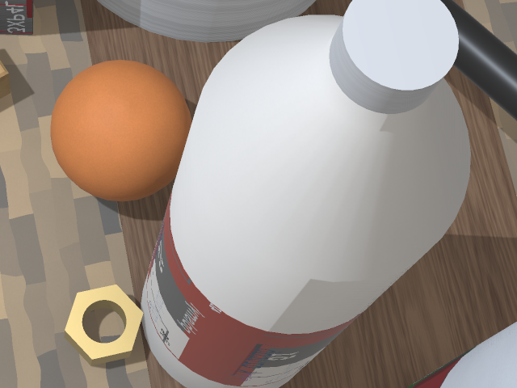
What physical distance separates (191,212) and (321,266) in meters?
0.055

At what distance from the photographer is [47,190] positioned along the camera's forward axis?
1.993 ft

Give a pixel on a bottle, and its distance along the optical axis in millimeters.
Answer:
[305,190], 349 millimeters

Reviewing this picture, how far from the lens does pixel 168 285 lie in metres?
0.486

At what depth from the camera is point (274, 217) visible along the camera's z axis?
14.14 inches

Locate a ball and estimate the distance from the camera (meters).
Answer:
[120, 130], 0.554 meters

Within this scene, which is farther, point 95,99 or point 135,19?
point 135,19

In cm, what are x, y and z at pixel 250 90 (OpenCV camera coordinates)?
(-0.2, -3.0, 35.8)

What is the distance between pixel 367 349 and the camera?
60.8 centimetres

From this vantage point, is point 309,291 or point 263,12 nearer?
point 309,291

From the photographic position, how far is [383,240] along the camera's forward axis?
362 millimetres

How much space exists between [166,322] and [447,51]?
24.5cm

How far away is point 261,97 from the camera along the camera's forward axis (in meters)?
0.352

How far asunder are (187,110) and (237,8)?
0.207 ft

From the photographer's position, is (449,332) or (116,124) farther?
(449,332)

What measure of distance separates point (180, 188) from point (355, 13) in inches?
4.85

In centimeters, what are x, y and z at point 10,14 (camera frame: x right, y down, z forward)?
(-12.1, -8.7, 60.8)

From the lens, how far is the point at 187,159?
39.2 cm

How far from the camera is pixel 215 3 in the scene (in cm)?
60.0
